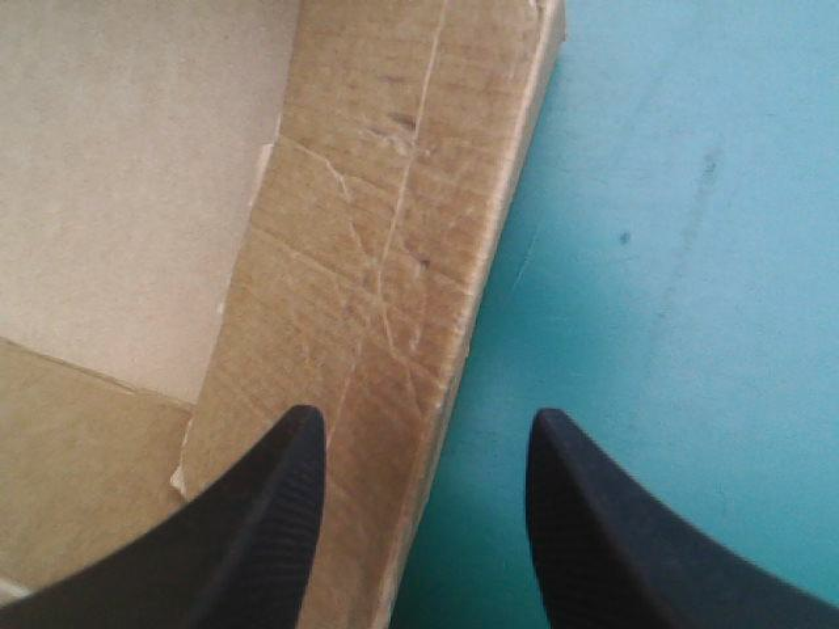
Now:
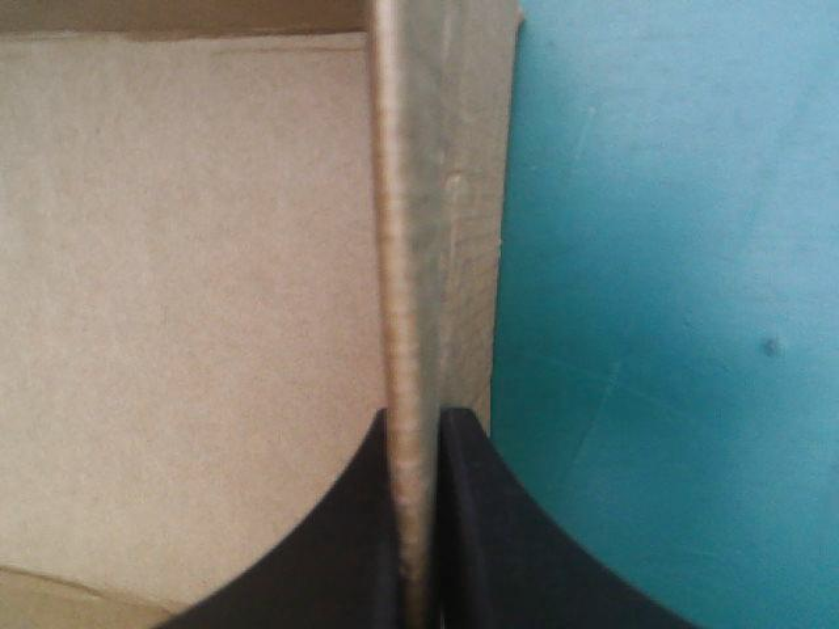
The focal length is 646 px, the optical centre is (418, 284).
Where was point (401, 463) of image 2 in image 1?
moved
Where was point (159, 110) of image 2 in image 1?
[207, 60]
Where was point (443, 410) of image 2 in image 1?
on the gripper
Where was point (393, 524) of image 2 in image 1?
on the gripper
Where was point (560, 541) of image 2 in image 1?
on the gripper
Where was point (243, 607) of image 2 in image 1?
on the gripper
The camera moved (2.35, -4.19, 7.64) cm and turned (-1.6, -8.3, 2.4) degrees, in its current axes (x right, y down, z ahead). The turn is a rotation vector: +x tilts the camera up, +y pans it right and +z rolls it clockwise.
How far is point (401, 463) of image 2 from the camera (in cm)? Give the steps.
Same point in image 1: it moved, so can't triangulate
Depth ≈ 9.3 cm
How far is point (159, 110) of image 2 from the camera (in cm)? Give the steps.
Same point in image 1: (207, 60)
Lens distortion: small
Corrected for the turn = (207, 60) rotated by (1.6, 8.3, -2.4) degrees = (296, 55)
Disparity in x = 296 - 159 = 137 px
Pixels from centre = 296 - 418 = -122 px
Depth = (focal length · move right - pixels from centre · move ahead) / disparity = (646 · 2.35 - (-122) · 7.64) / 137 = (1518.1 - (-932.08)) / 137 = 2450.18 / 137 = 17.9 cm
